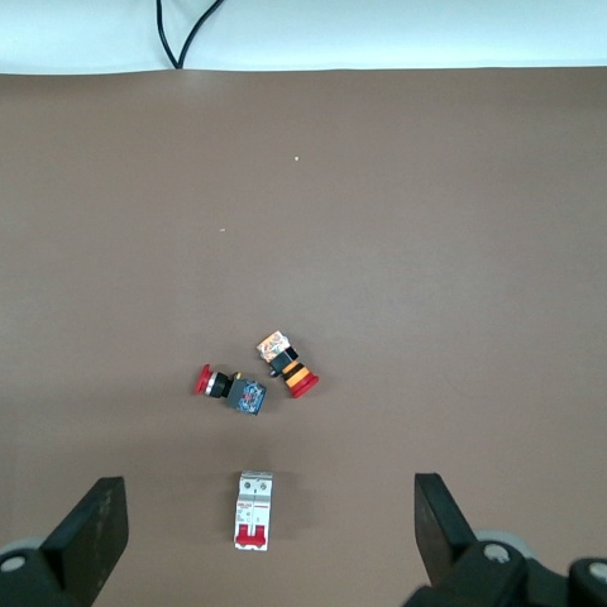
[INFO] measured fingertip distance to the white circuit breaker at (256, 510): 38.8 centimeters
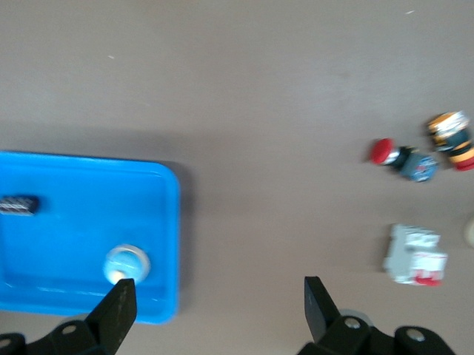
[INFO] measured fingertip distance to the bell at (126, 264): 31.8 centimeters
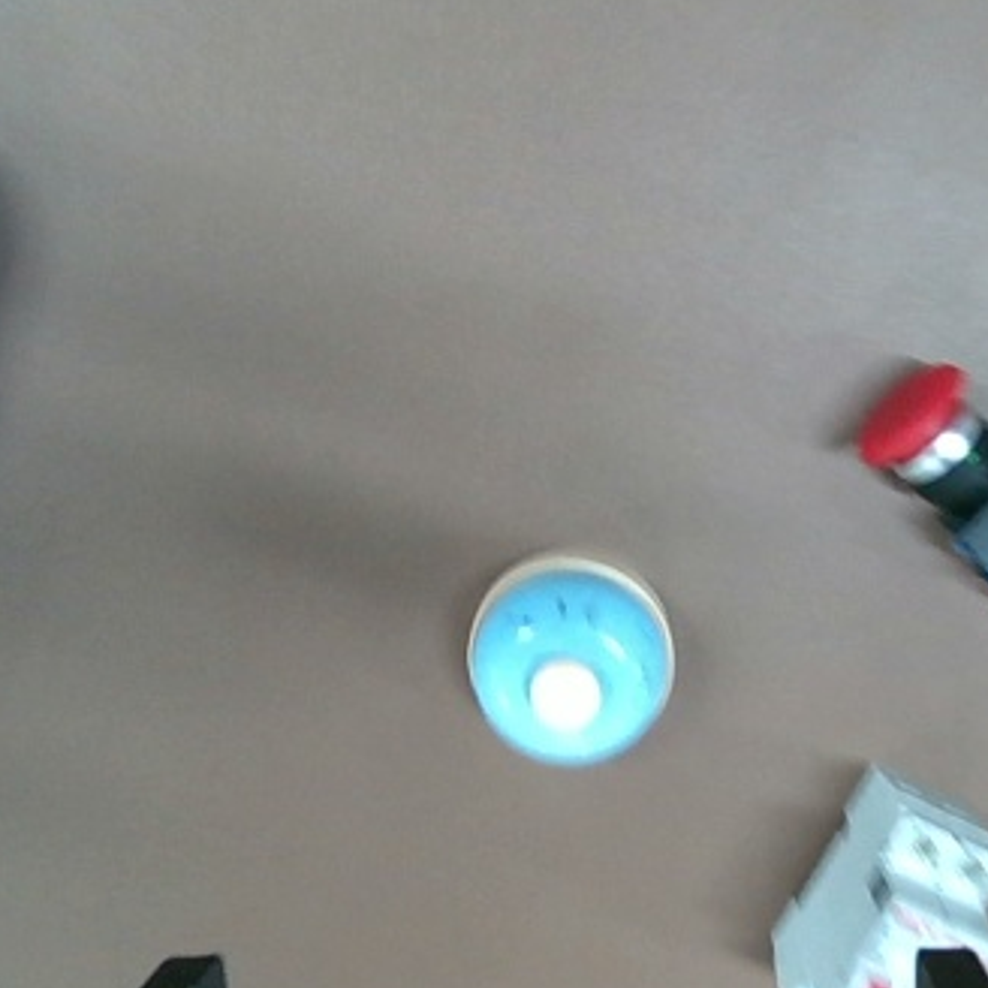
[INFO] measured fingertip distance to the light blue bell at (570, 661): 16.9 centimeters
